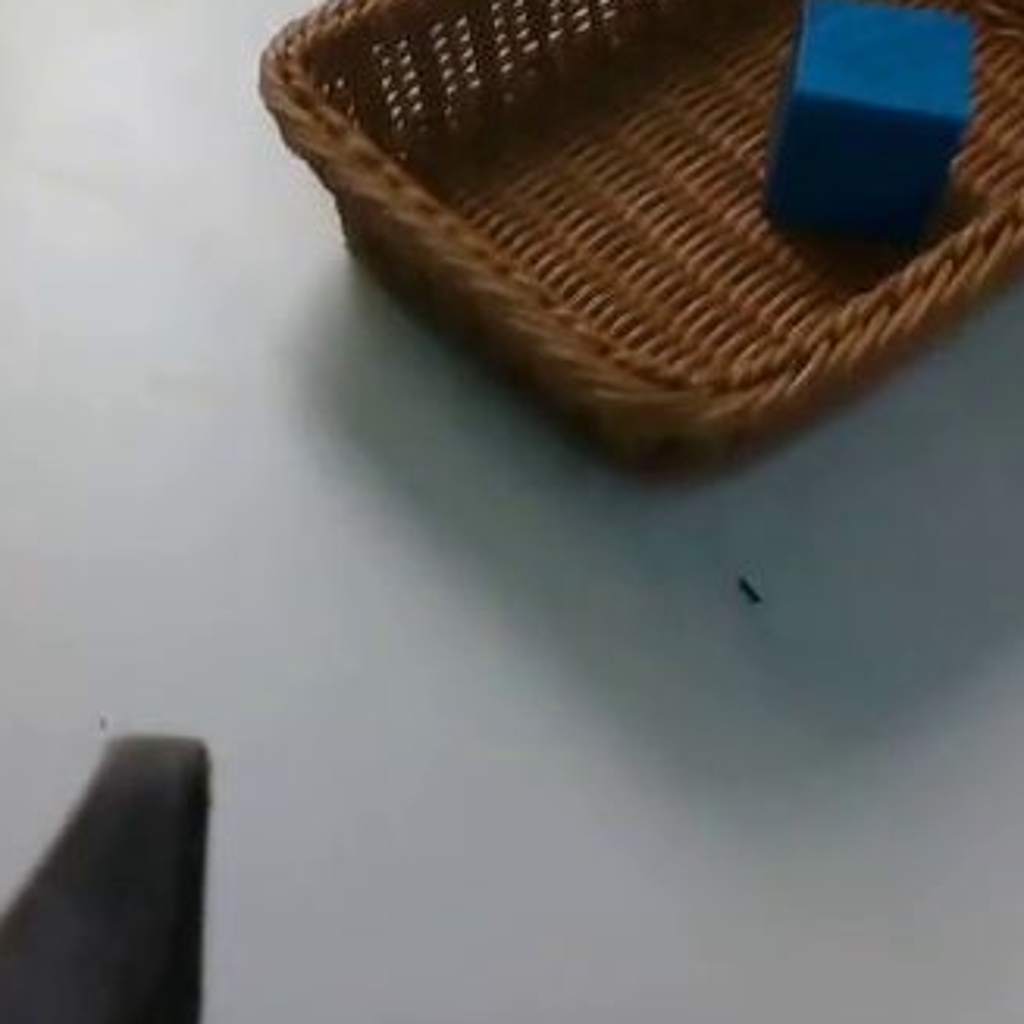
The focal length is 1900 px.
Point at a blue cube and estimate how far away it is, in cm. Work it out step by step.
Pixel: (875, 98)
Edge pixels: (854, 232), (889, 6)
Size in pixels = sqrt((889 - 854)**2 + (232 - 6)**2) = 229 px
Real size ~ 6.9 cm
Depth = focal length * real size / size in pixels = 1900 * 6.9 / 229 = 57.2 cm
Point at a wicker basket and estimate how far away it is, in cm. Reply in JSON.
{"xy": [527, 114], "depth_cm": 63.2}
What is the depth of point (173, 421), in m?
0.559
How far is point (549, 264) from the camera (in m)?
0.588
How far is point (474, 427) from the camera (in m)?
0.560
